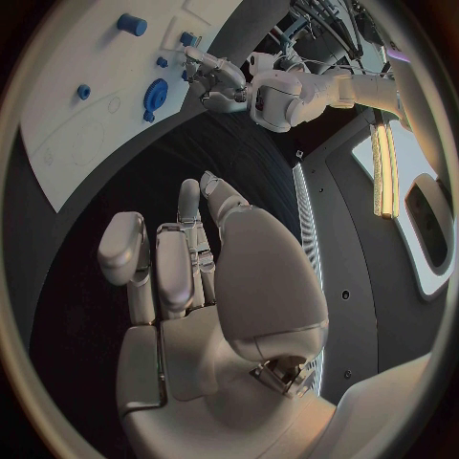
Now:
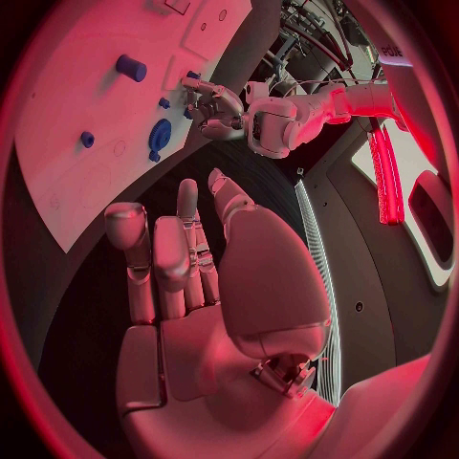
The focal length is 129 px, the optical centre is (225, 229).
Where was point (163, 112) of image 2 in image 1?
[161, 71]
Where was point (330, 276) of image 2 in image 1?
[320, 263]
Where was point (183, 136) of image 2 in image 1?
[179, 99]
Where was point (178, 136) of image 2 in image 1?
[174, 98]
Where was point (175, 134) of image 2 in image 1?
[171, 95]
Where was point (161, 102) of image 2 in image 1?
[158, 61]
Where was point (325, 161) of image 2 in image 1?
[325, 148]
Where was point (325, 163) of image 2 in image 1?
[325, 150]
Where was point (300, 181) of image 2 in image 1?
[298, 164]
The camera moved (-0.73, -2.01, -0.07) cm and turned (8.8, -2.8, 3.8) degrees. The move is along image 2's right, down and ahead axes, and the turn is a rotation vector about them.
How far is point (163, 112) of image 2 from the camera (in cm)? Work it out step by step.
In image 1: (161, 71)
Lens distortion: too large to triangulate
Estimated depth: about 19.9 cm
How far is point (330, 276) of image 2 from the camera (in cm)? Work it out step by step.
In image 1: (320, 263)
Lens distortion: too large to triangulate
Estimated depth: about 118.2 cm
